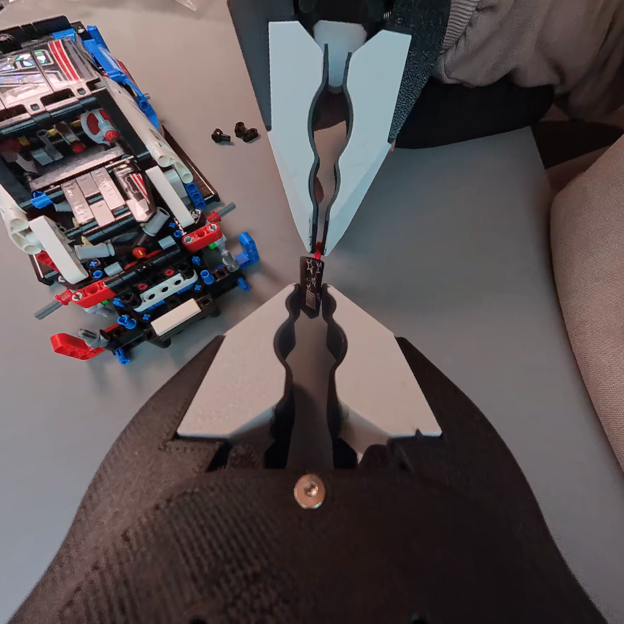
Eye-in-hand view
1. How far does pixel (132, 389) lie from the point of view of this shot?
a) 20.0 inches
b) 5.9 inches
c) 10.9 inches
b
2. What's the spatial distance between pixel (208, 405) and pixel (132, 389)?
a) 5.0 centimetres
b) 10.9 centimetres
b
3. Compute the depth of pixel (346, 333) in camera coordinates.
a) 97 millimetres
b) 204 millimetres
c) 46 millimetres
a
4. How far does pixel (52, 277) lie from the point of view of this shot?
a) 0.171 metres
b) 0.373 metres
a
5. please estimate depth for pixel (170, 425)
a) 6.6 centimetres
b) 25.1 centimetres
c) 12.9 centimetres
a
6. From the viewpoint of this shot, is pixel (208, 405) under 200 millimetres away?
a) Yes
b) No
a
